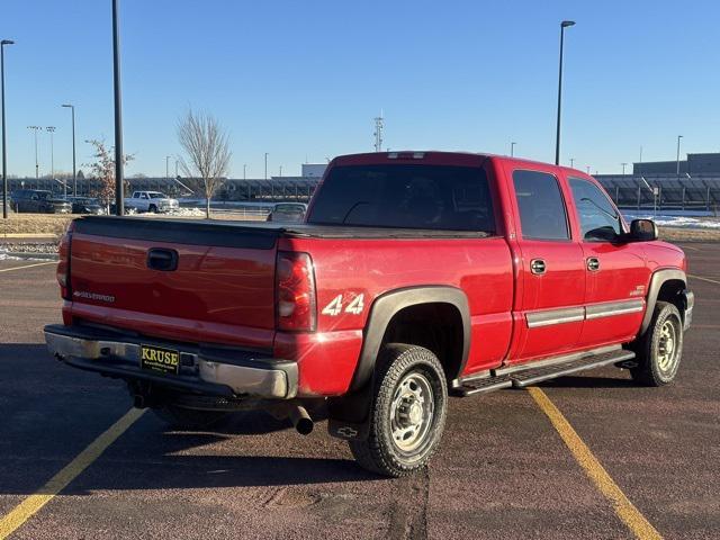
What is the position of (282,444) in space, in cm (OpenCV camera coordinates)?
(-54, 123, 530)

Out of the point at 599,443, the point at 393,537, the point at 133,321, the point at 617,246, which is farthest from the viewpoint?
the point at 617,246

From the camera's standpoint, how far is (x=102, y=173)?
27625 mm

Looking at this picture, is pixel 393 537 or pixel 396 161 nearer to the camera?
pixel 393 537

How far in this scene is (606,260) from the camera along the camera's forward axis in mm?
6215

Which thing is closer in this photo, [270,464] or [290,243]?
[290,243]

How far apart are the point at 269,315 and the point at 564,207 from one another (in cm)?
310

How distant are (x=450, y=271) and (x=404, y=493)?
1.36m

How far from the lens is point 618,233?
6625mm

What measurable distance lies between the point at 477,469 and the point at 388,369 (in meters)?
0.98

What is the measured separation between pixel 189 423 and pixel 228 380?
6.12 ft

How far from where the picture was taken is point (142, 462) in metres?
4.86

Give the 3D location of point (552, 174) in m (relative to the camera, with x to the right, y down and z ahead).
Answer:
(1.56, -0.77, 6.11)

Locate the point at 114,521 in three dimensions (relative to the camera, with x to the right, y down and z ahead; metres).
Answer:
(-1.29, 1.32, 3.96)

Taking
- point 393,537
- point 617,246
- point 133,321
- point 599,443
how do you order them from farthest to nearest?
point 617,246
point 599,443
point 133,321
point 393,537

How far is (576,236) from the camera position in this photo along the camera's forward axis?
6066 millimetres

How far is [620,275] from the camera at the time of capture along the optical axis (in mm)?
6375

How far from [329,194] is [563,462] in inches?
112

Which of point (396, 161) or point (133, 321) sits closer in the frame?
point (133, 321)

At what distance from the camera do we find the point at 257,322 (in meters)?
4.00

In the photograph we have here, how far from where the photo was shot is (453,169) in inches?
225

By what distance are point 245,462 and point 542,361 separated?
2.37 meters

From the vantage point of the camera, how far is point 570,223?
6.07 m
